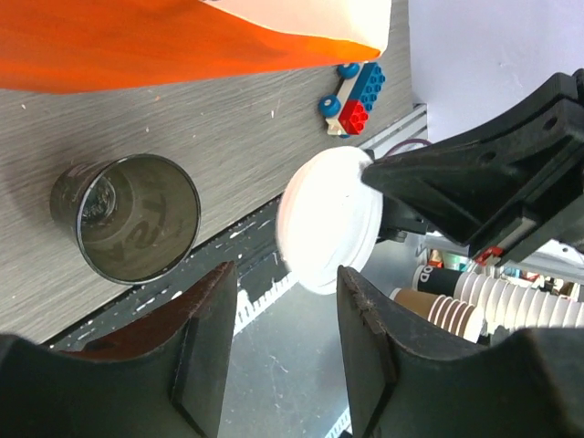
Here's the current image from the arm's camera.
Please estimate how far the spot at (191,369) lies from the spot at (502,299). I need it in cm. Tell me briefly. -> ~78.1 centimeters
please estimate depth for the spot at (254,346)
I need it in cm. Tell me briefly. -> Depth: 50.8 centimeters.
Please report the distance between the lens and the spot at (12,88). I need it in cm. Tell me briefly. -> About 26.4 centimeters.
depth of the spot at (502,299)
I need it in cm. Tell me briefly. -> Somewhere near 73.1 centimeters.
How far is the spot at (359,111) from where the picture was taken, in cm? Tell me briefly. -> Roughly 50.7 centimeters from the viewpoint.
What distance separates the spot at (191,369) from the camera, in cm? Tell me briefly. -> Maybe 7.9 centimeters.
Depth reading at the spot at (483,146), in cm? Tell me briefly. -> About 21.6 centimeters from the camera.
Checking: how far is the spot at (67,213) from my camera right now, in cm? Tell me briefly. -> Roughly 24.8 centimeters.
